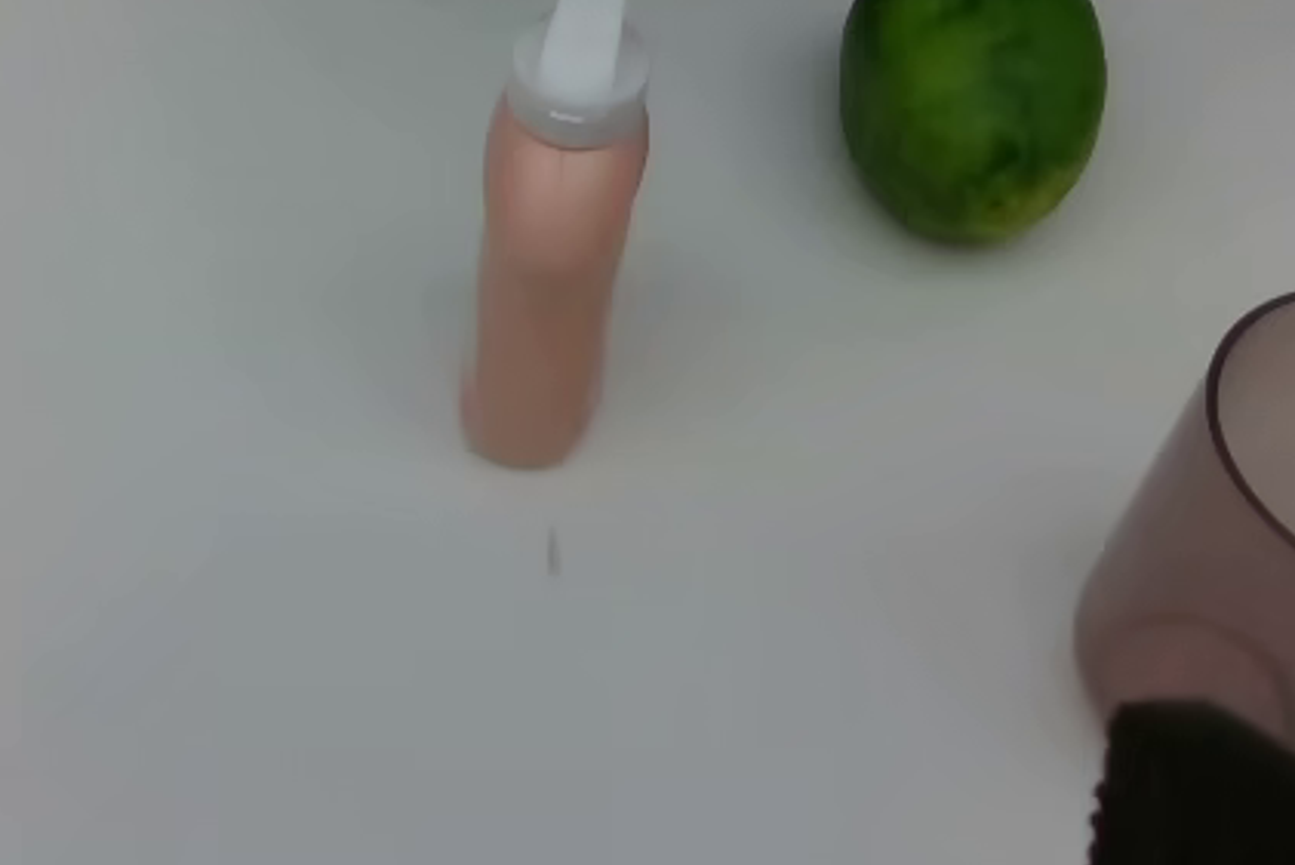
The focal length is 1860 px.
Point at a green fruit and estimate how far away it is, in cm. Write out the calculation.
Location: (973, 50)
Edges: (841, 90), (1102, 90)
Span in the image = 1102 - 841 = 261 px
Real span ≈ 6.1 cm
Distance from the camera = focal length * real span / span in the image = 1860 * 6.1 / 261 = 43.5 cm
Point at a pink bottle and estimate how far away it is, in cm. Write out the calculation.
Location: (570, 127)
Edges: (488, 209), (624, 237)
Span in the image = sqrt((624 - 488)^2 + (237 - 209)^2) = 139 px
Real span ≈ 2.8 cm
Distance from the camera = focal length * real span / span in the image = 1860 * 2.8 / 139 = 37.5 cm
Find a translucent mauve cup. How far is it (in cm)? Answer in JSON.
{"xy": [1247, 580], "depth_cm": 32.1}
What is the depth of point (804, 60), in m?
0.503
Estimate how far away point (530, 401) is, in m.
0.402
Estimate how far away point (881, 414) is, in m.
0.439
